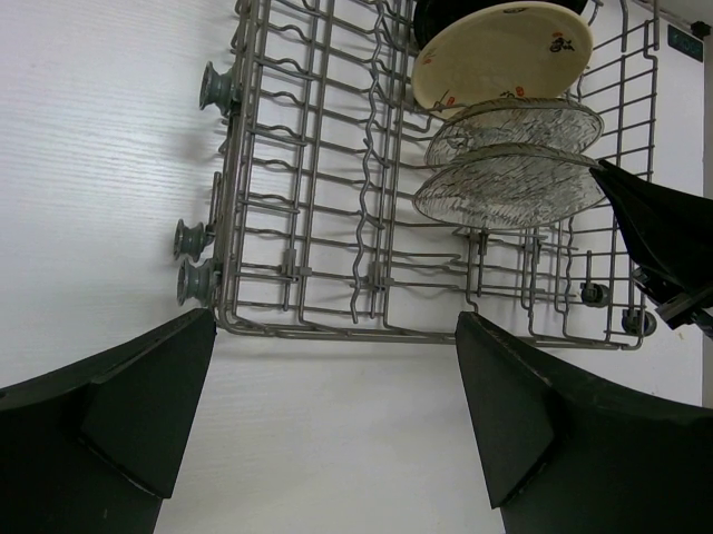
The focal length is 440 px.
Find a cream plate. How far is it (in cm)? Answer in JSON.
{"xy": [518, 49], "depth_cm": 37.5}
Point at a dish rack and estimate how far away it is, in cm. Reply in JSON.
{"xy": [325, 255], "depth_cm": 39.2}
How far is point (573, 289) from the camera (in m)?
0.541
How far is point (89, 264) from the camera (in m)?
0.308
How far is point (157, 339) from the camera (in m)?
0.112
